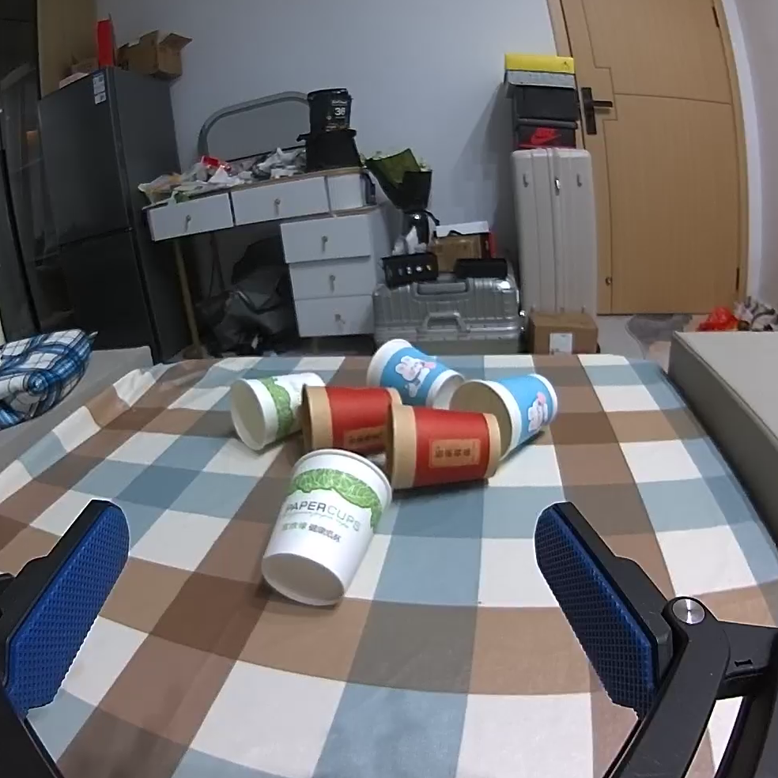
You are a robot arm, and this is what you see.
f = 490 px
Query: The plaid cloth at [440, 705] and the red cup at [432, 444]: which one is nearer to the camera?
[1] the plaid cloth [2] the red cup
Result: [1]
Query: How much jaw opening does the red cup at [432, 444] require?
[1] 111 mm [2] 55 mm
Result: [2]
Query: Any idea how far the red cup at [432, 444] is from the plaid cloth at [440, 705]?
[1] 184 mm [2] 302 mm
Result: [1]
